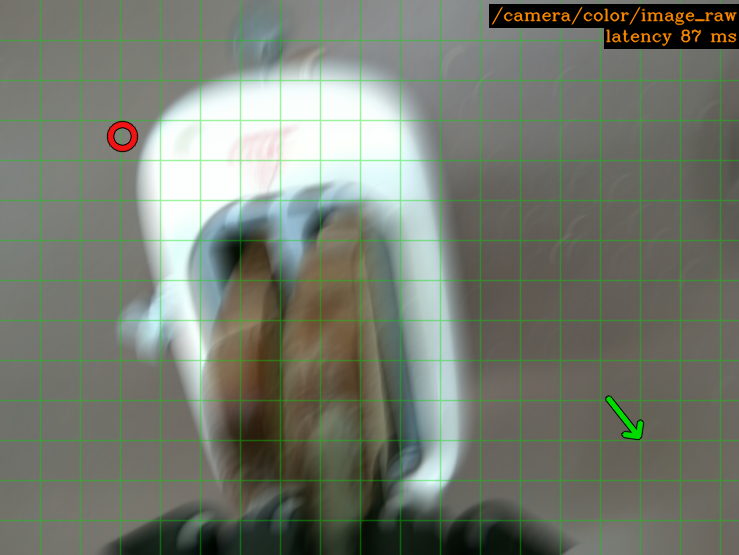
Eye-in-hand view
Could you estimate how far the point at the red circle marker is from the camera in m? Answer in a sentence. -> I'd say 0.373 m.
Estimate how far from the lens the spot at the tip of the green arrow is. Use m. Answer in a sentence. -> The camera is 0.427 m from the spot at the tip of the green arrow.
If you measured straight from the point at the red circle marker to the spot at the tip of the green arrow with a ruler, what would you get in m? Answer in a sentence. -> They're about 0.467 m apart.
